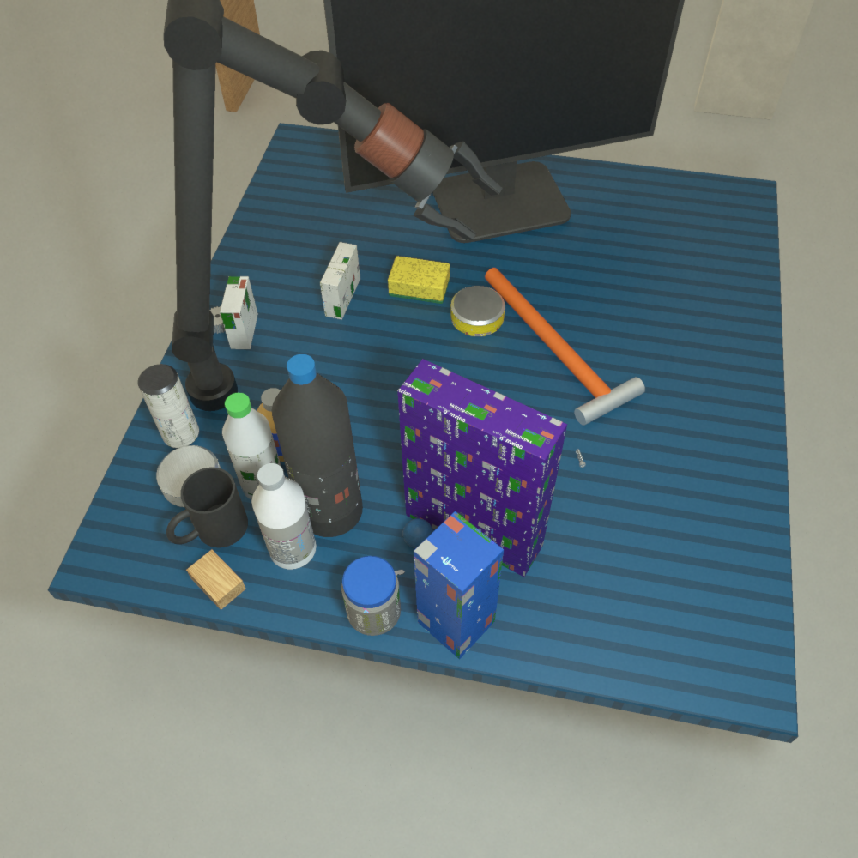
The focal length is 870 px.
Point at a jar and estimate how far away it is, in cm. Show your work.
Pixel: (371, 595)
Edges: (344, 601), (398, 590)
Size in pixels = sqrt((398 - 344)^2 + (601 - 590)^2) = 55 px
True size: about 6.5 cm
Distance = focal length * true size / size in pixels = 870 * 6.5 / 55 = 102.8 cm
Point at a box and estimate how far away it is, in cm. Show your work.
Pixel: (478, 460)
Edges: (401, 434), (551, 503)
Size in pixels = sqrt((551 - 401)^2 + (503 - 434)^2) = 165 px
True size: about 19.4 cm
Distance = focal length * true size / size in pixels = 870 * 19.4 / 165 = 102.3 cm
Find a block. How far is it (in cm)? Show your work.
Pixel: (216, 579)
Edges: (199, 560), (234, 598)
Size in pixels = sqrt((234 - 199)^2 + (598 - 560)^2) = 52 px
True size: about 6.8 cm
Distance = focal length * true size / size in pixels = 870 * 6.8 / 52 = 113.8 cm
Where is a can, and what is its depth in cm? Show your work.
Pixel: (168, 405)
Edges: (151, 413), (186, 398)
Size in pixels = sqrt((186 - 151)^2 + (413 - 398)^2) = 38 px
True size: about 5.1 cm
Distance = focal length * true size / size in pixels = 870 * 5.1 / 38 = 116.8 cm
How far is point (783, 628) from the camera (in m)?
1.086
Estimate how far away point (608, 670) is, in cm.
105.8
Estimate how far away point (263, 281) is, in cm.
144.8
